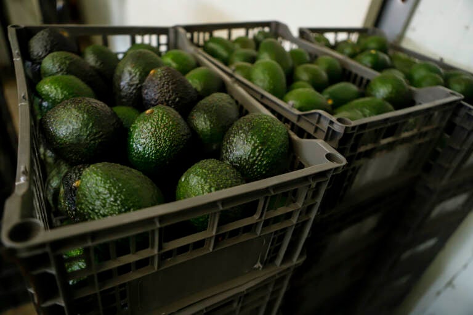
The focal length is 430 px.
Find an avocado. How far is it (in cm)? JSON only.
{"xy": [113, 191], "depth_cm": 46.3}
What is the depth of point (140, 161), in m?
0.56
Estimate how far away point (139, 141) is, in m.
0.56
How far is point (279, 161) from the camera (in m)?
0.55
